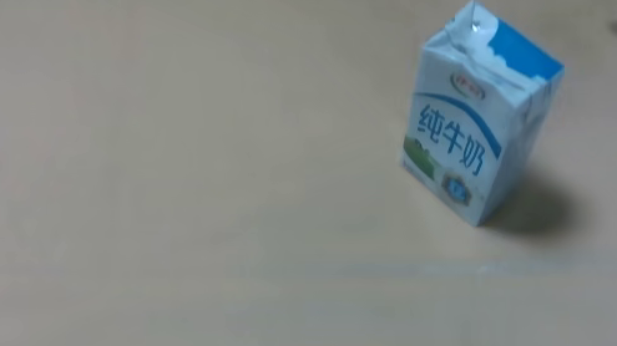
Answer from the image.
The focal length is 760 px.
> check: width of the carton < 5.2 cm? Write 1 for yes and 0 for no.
0
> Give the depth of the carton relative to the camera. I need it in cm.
38.5 cm
